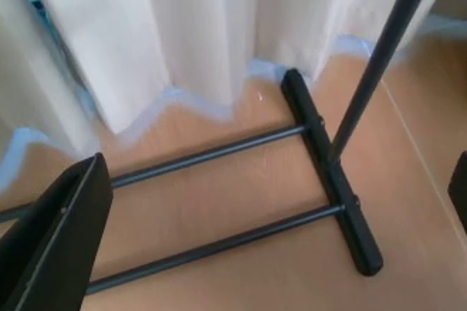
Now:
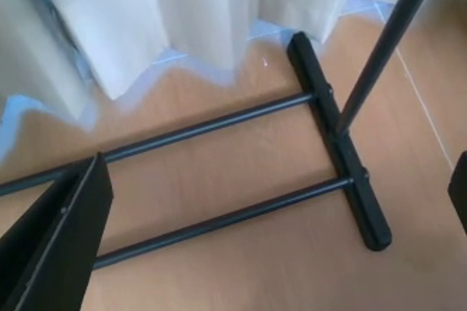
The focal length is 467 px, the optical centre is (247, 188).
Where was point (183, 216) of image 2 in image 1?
[181, 242]
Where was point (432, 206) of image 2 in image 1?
[421, 233]
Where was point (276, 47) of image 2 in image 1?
[270, 83]
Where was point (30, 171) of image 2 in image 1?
[33, 198]
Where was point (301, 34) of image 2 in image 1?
[294, 71]
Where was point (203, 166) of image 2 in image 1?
[200, 194]
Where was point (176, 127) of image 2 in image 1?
[175, 157]
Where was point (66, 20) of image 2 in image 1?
[74, 54]
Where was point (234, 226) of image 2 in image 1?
[230, 252]
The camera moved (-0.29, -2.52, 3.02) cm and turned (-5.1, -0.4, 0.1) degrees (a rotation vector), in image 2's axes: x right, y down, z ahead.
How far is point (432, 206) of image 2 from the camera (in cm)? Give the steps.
Match in image 1: (421, 233)
Lens distortion: small
Corrected for the turn = (421, 233) rotated by (5.1, 0.4, -0.1) degrees = (424, 191)
Parallax in y = 191 - 206 = -15 px
Pixels from centre = 191 - 188 = 3 px
Depth = (focal length × move down - pixels from centre × move ahead) / parallax = (467 × (-2.52) - 3 × 3.02) / (-15) = (-1176.84 - 9.06) / (-15) = -1185.9 / (-15) = 79.1 cm
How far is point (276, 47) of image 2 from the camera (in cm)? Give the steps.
Match in image 1: (270, 83)
Lens distortion: small
Corrected for the turn = (270, 83) rotated by (5.1, 0.4, -0.1) degrees = (274, 38)
Parallax in y = 38 - 47 = -9 px, too small to triangulate
Estimated depth ≈ 87.7 cm
